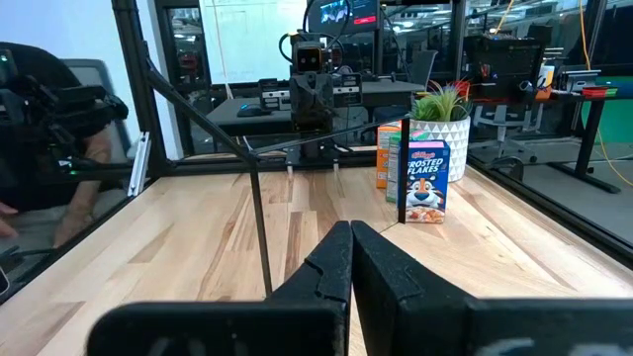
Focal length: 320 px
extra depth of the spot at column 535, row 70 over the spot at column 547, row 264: 1.76 meters.
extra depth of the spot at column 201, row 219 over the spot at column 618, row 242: 0.14 meters.
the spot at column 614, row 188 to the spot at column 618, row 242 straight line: 2.97 meters.
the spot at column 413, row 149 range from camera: 0.47 meters.
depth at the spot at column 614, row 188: 2.60 meters.
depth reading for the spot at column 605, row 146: 3.46 meters.
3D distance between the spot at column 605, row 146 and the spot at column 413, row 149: 4.20 meters.
